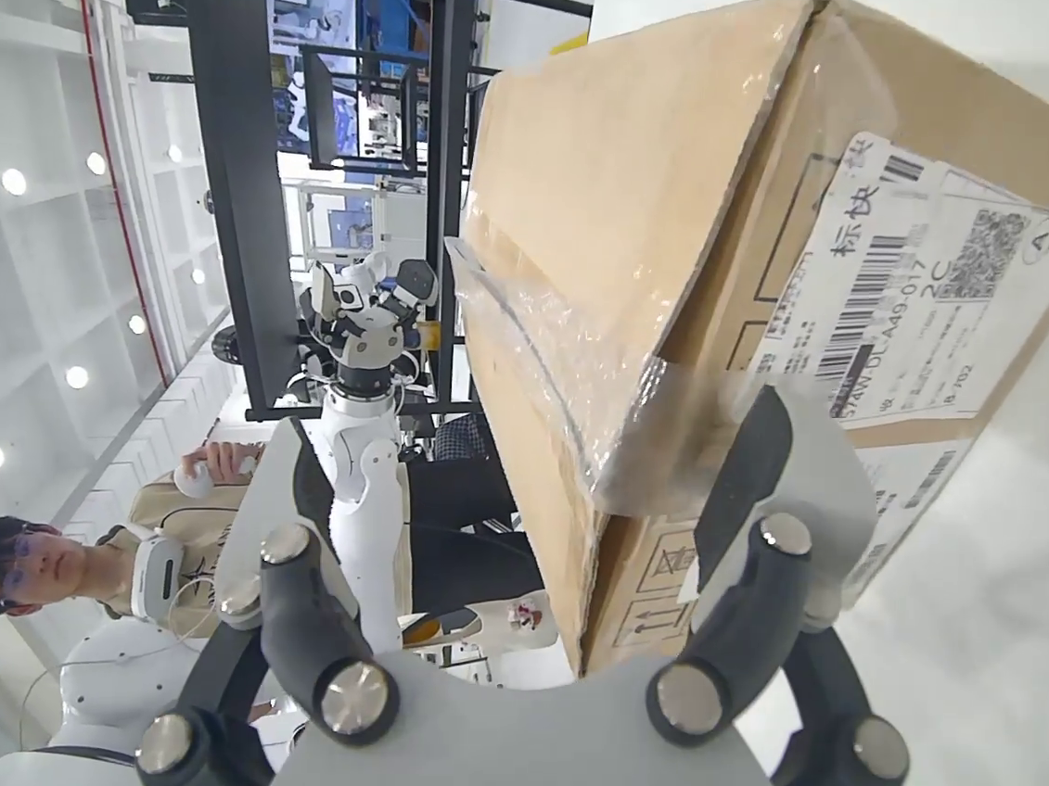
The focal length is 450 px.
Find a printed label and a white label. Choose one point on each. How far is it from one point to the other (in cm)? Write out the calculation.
Printed label: pixel (905, 476), depth ≈ 17.8 cm
White label: pixel (926, 272), depth ≈ 11.9 cm
Gap across the image ≈ 8.3 cm
Depth gap = 17.8 - 11.9 = 5.9 cm
Distance = sqrt(gap across the image^2 + depth gap^2) = sqrt(8.3^2 + 5.9^2) = 10.2 cm
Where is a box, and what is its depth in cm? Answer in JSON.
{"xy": [799, 191], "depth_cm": 9.5}
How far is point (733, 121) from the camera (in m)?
0.10
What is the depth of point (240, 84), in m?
0.64
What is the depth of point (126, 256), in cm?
414.4
